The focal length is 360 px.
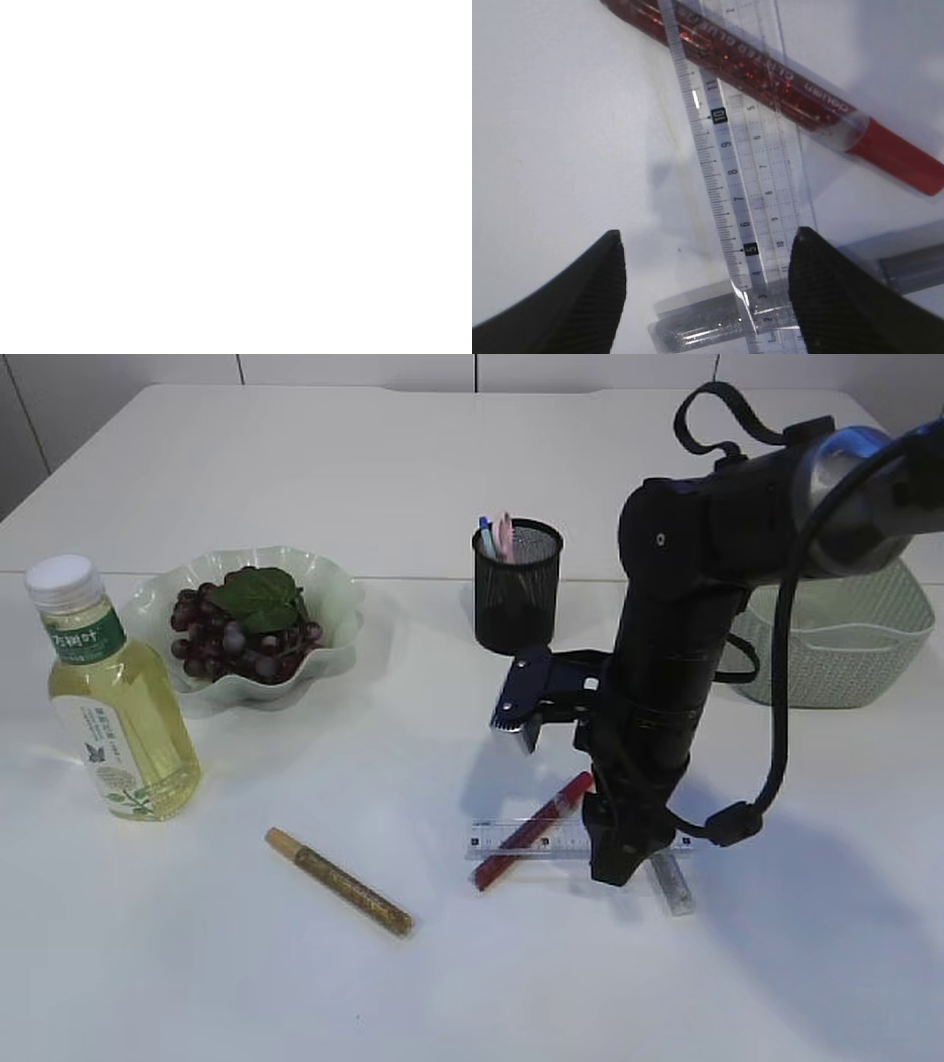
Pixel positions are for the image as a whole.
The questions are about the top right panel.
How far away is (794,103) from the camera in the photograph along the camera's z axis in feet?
0.389

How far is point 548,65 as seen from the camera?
0.136 metres

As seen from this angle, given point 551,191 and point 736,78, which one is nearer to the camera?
point 736,78

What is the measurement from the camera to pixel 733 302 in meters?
0.147

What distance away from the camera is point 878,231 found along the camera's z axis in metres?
0.139

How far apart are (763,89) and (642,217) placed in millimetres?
72

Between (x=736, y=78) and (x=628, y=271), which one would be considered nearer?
(x=736, y=78)

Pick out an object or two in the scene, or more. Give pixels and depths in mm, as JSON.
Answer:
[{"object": "ruler", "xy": [741, 185], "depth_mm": 126}]

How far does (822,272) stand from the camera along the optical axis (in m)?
0.092

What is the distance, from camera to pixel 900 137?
12.2 centimetres

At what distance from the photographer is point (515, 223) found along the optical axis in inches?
6.17

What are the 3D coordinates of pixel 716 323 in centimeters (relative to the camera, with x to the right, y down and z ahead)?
(0.3, 6.4, 14.6)

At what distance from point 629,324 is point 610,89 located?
10.4 cm

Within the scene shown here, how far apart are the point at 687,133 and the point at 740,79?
0.032 m

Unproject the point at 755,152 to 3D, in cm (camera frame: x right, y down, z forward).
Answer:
(1.6, -0.4, 12.3)

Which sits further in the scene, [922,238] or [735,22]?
[922,238]

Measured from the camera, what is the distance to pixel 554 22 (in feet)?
0.431

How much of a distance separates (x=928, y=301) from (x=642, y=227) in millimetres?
119
